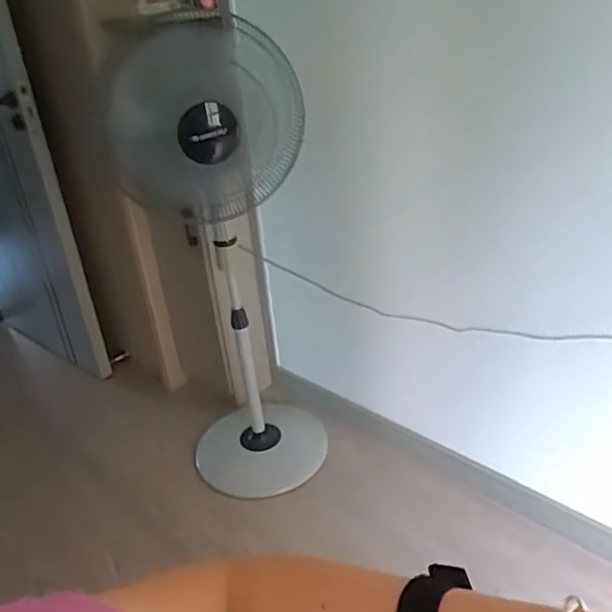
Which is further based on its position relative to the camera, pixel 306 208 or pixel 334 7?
pixel 306 208

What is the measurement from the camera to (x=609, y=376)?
1423 millimetres

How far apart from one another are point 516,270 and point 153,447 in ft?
4.276

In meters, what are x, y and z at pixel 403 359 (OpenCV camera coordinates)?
(0.271, 0.149, 1.669)

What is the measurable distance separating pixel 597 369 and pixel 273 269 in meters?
0.827

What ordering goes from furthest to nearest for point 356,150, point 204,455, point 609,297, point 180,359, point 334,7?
1. point 180,359
2. point 204,455
3. point 609,297
4. point 356,150
5. point 334,7

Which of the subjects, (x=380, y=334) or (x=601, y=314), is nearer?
(x=601, y=314)

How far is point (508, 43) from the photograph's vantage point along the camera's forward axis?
965mm

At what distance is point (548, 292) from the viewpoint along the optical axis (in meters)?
1.451

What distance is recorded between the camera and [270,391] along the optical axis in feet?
6.287

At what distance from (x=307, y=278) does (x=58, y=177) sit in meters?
1.037

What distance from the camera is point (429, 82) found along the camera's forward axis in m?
1.051

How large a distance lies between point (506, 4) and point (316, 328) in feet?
3.301

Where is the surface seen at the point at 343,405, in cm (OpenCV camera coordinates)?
(11.3, 30.0, 180.8)

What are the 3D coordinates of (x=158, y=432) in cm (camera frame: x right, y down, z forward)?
(-50.3, 43.2, 204.0)

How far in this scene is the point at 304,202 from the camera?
4.528 feet

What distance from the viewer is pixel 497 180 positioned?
1297 mm

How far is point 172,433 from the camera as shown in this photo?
1982 millimetres

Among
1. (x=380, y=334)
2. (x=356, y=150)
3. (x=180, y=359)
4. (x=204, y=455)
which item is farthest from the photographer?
(x=180, y=359)

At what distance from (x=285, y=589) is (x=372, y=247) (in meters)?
1.216

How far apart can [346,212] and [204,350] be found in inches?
29.84

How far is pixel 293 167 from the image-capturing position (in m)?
1.293
